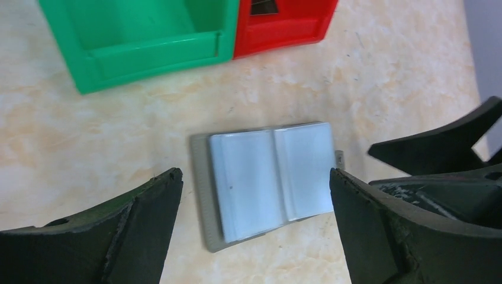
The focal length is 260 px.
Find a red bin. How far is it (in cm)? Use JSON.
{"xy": [290, 26], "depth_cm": 24.6}
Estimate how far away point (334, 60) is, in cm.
33.3
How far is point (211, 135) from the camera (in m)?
0.238
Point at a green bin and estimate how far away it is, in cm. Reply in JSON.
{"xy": [109, 26], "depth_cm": 20.6}
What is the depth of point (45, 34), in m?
0.185
